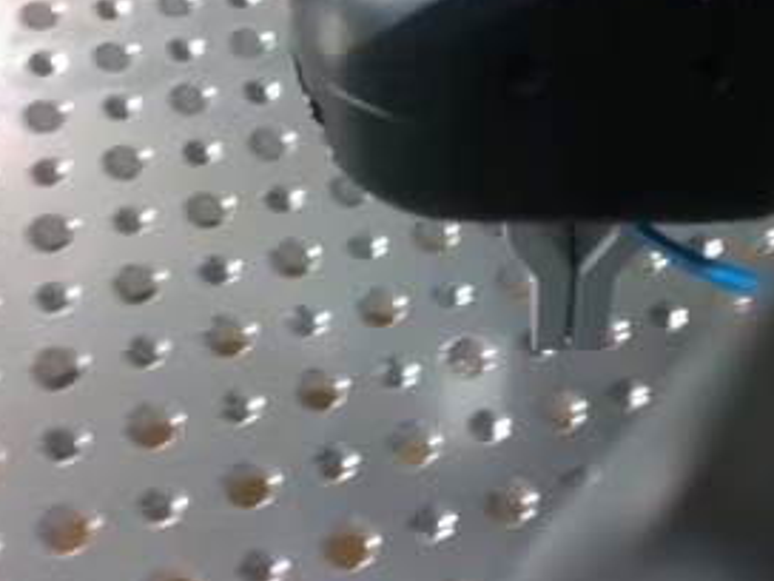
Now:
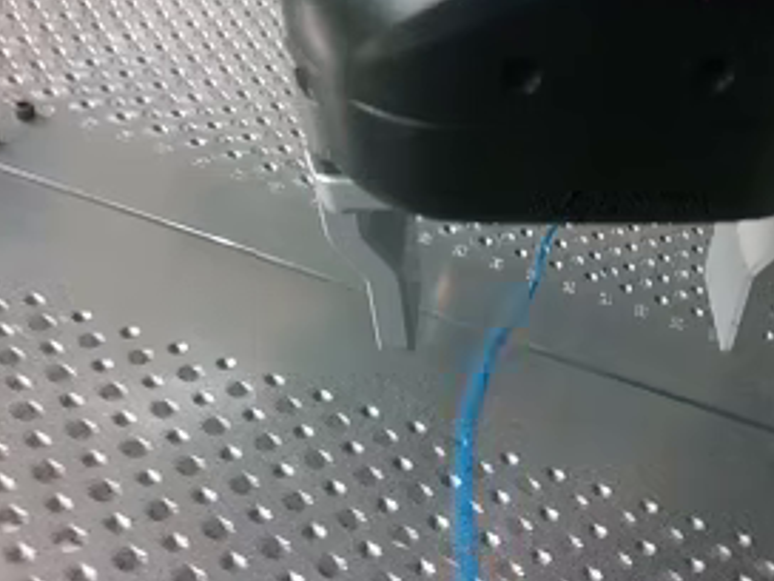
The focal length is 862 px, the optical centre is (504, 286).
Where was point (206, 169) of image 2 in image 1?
out of view
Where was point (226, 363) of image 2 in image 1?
out of view
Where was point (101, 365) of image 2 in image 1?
out of view
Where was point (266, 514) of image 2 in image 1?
out of view
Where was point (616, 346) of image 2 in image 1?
out of view
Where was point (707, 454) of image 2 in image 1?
out of view
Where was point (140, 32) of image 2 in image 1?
out of view
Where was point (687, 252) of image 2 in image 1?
out of view
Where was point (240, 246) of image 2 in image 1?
out of view
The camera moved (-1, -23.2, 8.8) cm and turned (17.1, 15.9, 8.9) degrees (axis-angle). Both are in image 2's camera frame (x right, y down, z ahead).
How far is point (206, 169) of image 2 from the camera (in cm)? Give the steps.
Match in image 1: out of view, so can't triangulate
Estimated depth ~ 43.8 cm
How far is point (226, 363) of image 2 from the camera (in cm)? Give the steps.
Match in image 1: out of view, so can't triangulate
Estimated depth ~ 34.7 cm
